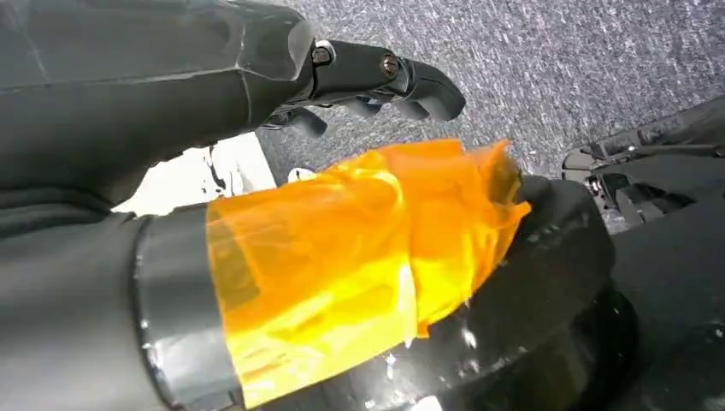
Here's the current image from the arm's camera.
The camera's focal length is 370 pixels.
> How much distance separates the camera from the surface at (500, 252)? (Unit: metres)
~0.061 metres
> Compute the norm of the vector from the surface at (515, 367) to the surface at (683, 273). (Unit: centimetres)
~7.0 centimetres
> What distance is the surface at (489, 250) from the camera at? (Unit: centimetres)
~6.2 centimetres
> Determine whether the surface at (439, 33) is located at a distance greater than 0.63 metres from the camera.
no
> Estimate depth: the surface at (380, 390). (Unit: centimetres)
~6.2 centimetres
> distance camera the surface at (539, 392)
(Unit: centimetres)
~6.6 centimetres
